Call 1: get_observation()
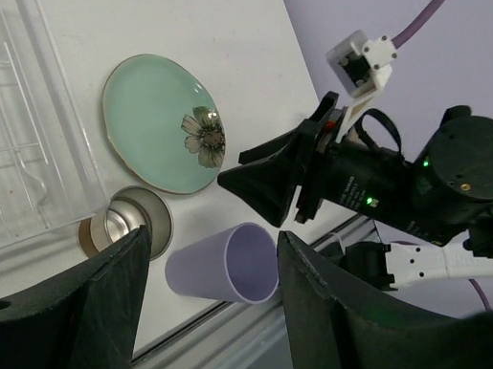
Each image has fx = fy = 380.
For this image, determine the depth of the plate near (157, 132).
Roughly 50.6 cm
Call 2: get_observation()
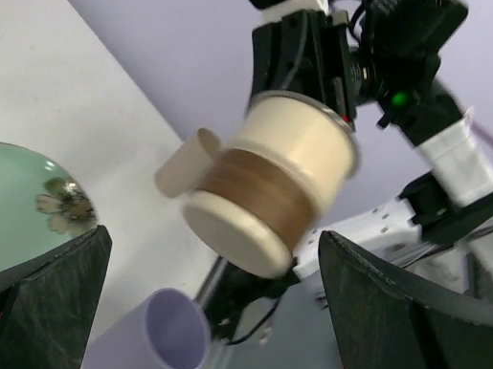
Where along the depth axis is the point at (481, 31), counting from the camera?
Roughly 72.3 cm
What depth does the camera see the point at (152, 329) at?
Roughly 41.9 cm
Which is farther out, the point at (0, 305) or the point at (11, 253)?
The point at (11, 253)
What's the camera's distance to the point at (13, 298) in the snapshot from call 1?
Roughly 7.9 cm
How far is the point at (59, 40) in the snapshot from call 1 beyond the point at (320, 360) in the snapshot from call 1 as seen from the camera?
Roughly 36.1 cm
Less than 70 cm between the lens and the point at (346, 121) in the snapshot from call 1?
Yes
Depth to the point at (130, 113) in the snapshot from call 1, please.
Roughly 47.8 cm
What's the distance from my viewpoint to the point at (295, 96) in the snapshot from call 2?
Roughly 20.7 cm
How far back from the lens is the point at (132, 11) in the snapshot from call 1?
Roughly 53.8 cm
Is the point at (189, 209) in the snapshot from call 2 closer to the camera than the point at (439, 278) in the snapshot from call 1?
Yes
